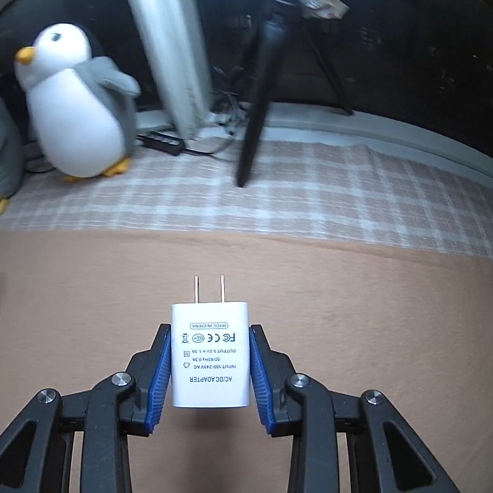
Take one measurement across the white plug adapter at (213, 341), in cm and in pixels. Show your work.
True size ≈ 3.2 cm
Endpoints: (171, 342), (249, 341)
Apparent size = √((249 − 171)² + (342 − 341)²) = 78 px
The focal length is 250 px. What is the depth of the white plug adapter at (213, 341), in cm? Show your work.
Distance = focal length × true size ÷ apparent size = 250 × 3.2 ÷ 78 = 10.3 cm
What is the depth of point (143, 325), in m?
0.185
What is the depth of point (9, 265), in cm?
24.9
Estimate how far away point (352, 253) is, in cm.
18.5
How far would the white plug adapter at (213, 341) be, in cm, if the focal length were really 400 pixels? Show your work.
Distance = focal length × true size ÷ apparent size = 400 × 3.2 ÷ 78 = 16.4 cm
